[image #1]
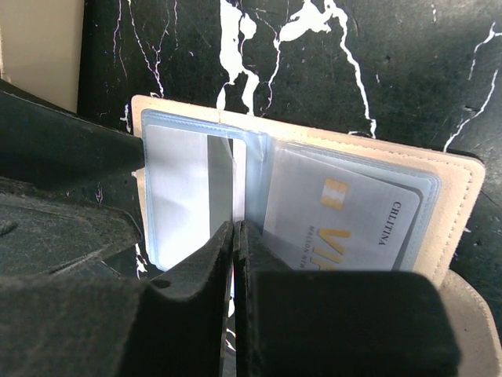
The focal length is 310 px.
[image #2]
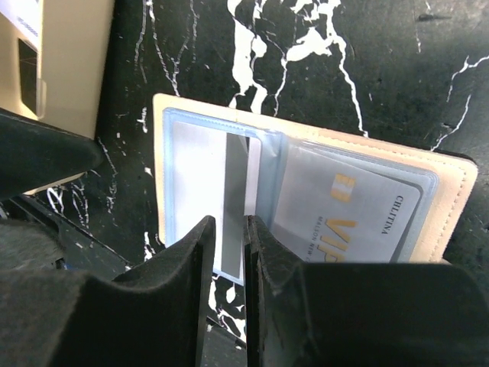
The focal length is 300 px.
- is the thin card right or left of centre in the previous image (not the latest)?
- right
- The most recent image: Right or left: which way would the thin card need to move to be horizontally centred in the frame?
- left
